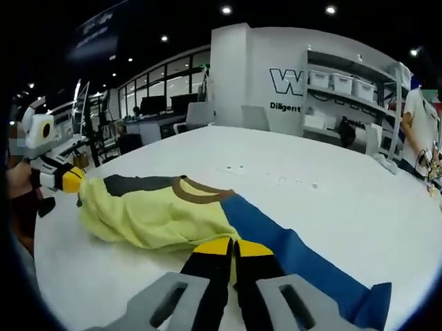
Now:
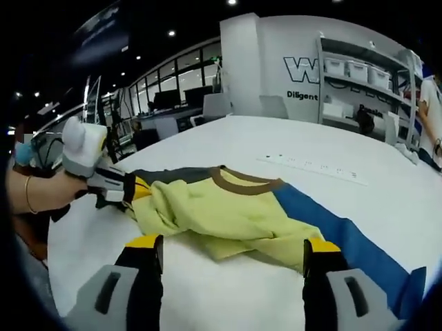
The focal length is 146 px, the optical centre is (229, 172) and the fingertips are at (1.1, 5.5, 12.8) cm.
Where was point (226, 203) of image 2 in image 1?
[178, 209]
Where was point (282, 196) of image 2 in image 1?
[228, 205]
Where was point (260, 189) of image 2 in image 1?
[210, 198]
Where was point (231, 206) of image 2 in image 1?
[181, 212]
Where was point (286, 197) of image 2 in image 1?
[232, 207]
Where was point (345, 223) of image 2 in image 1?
[288, 234]
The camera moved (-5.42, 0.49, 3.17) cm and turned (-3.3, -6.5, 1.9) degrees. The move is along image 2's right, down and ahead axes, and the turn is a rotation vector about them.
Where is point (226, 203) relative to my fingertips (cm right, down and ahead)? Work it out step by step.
Same point in image 1: (178, 209)
Lens distortion: too large to triangulate
Depth ≈ 21.7 cm
Right of the camera = (x - centre x) * depth / focal length = (226 - 229) * 21.7 / 146 = -0.4 cm
Down from the camera = (y - centre y) * depth / focal length = (203 - 172) * 21.7 / 146 = 4.6 cm
Offset = (right, down, depth) - fingertips = (-0.4, 4.6, 21.7) - (1.1, 5.5, 12.8) = (-1.5, -0.9, 8.9) cm
Would the fingertips close on that exact spot? no
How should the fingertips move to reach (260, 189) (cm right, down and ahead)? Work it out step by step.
Same point in image 1: (210, 198)
Lens distortion: small
Corrected for the turn = (210, 198) rotated by (3.3, 6.5, -1.9) degrees = (227, 190)
Shift in x = 227 - 260 = -33 px
Pixels from centre = 227 - 229 = -2 px
Depth = (focal length * move right - pixels from centre * move ahead) / shift = (146 * (-5.42) - (-2) * 3.17) / (-33) = (-791.32 - (-6.34)) / (-33) = -784.98 / (-33) = 23.8 cm
Right of the camera = (x - centre x) * depth / focal length = (260 - 229) * 23.8 / 146 = 5.1 cm
Down from the camera = (y - centre y) * depth / focal length = (189 - 172) * 23.8 / 146 = 2.8 cm
Offset = (right, down, depth) - fingertips = (5.1, 2.8, 23.8) - (1.1, 5.5, 12.8) = (4.0, -2.7, 11.0) cm
Would the fingertips close on that exact spot? no
